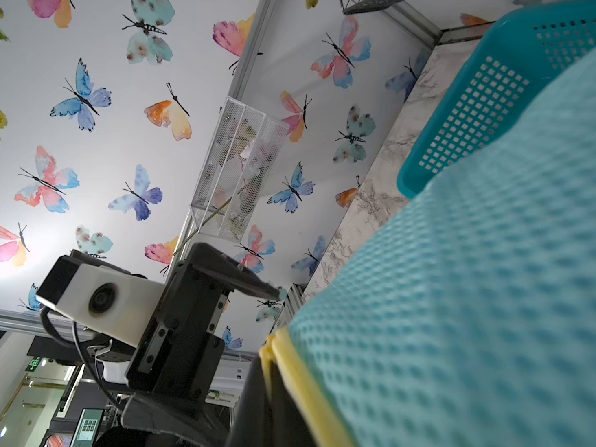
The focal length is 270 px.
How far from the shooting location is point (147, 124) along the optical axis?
2.021 ft

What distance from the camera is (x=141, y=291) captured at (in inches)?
7.22

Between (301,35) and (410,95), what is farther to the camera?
(410,95)

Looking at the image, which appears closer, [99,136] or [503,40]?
[503,40]

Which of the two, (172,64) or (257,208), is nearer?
(172,64)

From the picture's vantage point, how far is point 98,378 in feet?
0.703

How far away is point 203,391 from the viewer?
0.691 feet

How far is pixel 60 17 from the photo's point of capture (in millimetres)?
491

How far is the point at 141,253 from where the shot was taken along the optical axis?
2.397ft

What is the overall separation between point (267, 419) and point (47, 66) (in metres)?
0.783

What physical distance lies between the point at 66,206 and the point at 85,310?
2.199 feet

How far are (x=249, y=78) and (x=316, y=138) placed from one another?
22.5cm

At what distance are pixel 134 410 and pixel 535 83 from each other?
2.028 feet

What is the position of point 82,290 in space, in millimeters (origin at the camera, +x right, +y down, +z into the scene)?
(-128, 37, 147)

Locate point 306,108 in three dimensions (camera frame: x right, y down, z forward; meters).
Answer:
(0.017, -0.276, 0.706)

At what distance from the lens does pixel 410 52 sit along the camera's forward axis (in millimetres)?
714

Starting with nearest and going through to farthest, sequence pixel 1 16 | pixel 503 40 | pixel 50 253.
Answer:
pixel 503 40 → pixel 1 16 → pixel 50 253

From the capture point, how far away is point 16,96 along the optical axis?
51.9 centimetres

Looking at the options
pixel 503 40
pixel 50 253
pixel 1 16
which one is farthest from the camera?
pixel 50 253

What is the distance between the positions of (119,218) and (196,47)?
446 millimetres

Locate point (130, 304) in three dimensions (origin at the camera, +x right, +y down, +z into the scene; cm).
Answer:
(-11.5, 5.2, 17.5)

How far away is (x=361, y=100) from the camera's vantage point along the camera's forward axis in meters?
0.735

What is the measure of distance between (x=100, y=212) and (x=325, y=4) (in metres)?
0.723
